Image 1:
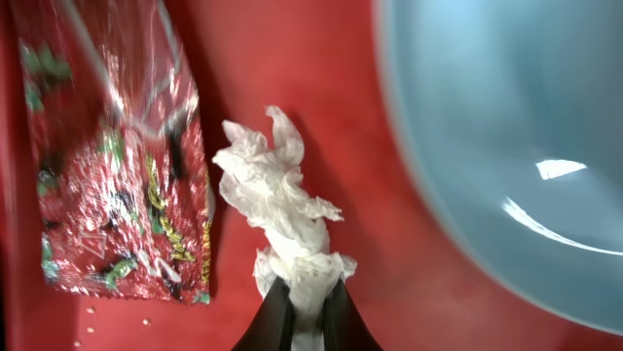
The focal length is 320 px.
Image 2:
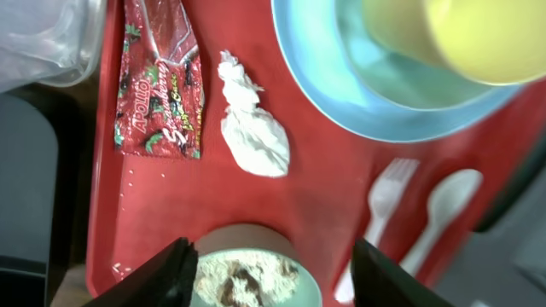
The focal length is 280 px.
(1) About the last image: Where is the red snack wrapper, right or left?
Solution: Left
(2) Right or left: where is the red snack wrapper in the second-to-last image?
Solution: Left
